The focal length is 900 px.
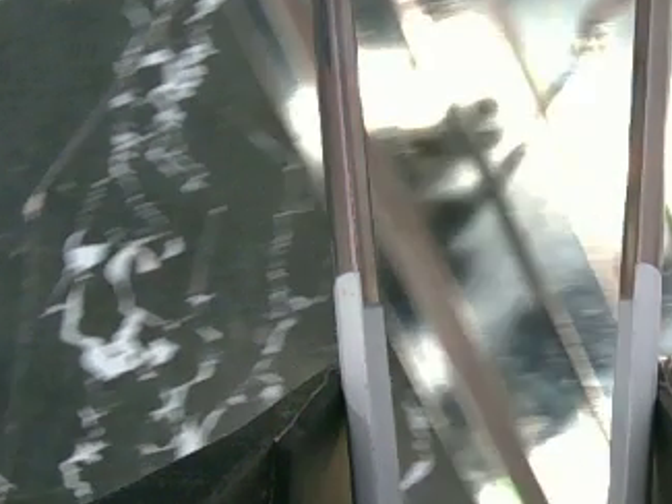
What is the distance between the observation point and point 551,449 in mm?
264

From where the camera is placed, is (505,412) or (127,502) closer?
(127,502)

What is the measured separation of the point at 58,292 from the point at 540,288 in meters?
0.14

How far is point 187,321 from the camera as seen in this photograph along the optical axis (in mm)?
276

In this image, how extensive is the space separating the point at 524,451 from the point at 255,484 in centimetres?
18.2

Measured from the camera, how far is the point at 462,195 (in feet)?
0.85

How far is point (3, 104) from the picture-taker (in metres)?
0.28

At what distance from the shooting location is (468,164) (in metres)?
0.26

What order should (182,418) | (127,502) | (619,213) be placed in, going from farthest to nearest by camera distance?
(182,418), (619,213), (127,502)

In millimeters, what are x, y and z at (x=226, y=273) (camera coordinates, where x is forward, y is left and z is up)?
(273, 30, -6)

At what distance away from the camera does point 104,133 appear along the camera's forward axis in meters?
0.27

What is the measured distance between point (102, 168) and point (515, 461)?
146mm

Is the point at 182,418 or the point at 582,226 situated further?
the point at 182,418

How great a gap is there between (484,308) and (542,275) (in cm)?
2.0

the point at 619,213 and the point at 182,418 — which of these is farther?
the point at 182,418

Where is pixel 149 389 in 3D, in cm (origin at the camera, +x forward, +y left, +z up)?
(28.1, 5.2, -4.0)

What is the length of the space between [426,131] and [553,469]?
4.26 inches

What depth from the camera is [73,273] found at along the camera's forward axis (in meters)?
0.28

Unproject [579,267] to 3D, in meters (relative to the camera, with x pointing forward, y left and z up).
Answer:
(0.257, -0.072, -0.004)

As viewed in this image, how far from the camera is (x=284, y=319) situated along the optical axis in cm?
27.3

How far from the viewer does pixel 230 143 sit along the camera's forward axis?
10.55 inches

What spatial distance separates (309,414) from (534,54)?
0.16m

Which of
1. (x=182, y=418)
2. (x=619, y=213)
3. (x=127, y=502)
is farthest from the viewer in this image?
(x=182, y=418)
